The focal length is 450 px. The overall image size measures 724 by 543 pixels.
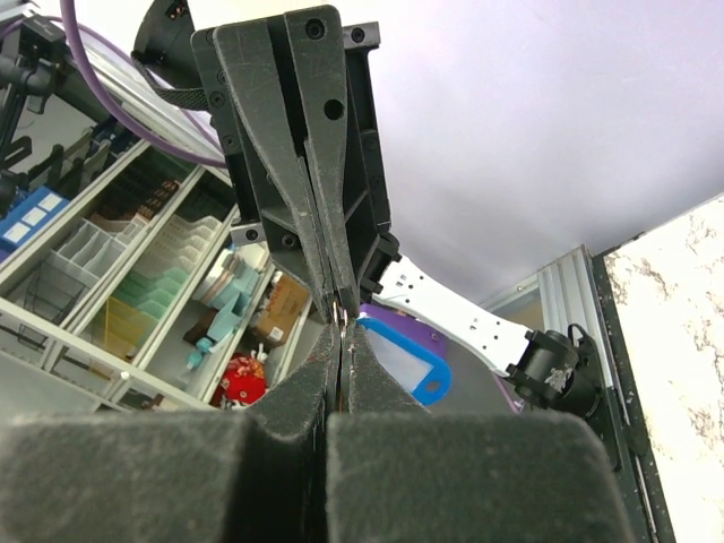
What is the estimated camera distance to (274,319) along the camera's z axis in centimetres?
242.2

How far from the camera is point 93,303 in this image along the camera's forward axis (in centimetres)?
186.5

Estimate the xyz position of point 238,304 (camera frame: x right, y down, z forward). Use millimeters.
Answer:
(-668, 163, 2338)

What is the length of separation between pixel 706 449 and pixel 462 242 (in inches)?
18.59

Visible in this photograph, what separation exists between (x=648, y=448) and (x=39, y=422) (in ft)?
2.048

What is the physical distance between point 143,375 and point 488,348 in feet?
5.657

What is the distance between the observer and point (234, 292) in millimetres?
2349

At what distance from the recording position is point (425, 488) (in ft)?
0.099

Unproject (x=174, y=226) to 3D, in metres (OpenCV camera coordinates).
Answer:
(-1.072, -0.265, 2.492)

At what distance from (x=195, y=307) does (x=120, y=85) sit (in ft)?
6.253

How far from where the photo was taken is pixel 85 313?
1.817 metres

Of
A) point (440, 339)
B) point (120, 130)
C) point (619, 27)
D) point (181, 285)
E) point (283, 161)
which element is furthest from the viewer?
point (120, 130)

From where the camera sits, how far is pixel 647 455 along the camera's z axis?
1.664 ft

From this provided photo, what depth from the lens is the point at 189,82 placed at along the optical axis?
25.6 centimetres

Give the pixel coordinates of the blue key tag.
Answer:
(428,387)

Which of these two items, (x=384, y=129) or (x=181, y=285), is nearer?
(x=384, y=129)

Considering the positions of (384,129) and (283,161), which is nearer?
(283,161)

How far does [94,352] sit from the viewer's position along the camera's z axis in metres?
1.732
